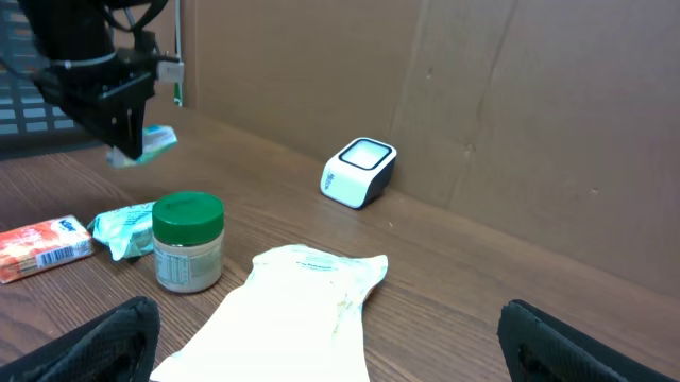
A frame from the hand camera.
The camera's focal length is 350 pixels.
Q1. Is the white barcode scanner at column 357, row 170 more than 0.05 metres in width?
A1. Yes.

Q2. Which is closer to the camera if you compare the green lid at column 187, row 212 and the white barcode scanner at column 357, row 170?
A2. The green lid.

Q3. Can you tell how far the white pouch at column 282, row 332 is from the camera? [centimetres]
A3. 29 centimetres.

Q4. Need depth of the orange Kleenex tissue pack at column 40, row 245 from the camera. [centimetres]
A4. 34 centimetres.

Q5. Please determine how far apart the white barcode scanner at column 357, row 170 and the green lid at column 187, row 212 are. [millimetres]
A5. 304 millimetres.

